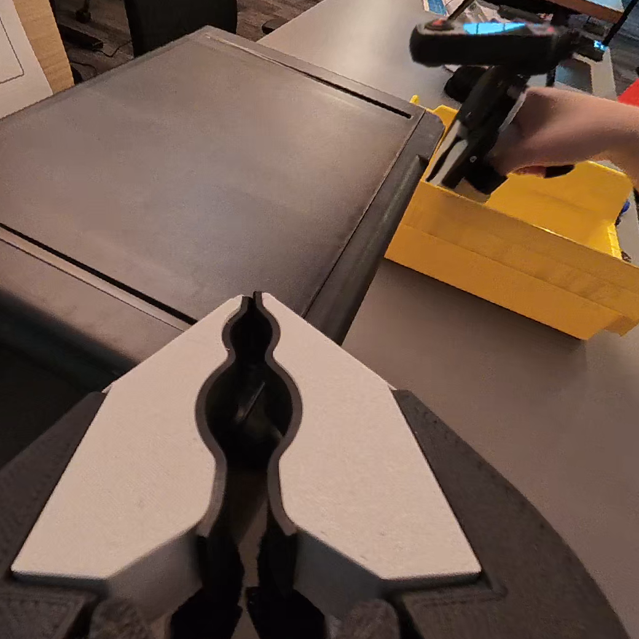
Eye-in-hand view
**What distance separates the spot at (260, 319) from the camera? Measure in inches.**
4.8 inches

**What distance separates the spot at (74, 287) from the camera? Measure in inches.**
5.5 inches

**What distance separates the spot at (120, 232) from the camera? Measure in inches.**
6.3 inches

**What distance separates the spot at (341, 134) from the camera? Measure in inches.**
10.1 inches

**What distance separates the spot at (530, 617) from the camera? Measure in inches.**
2.4 inches

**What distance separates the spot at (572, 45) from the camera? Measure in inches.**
17.6 inches

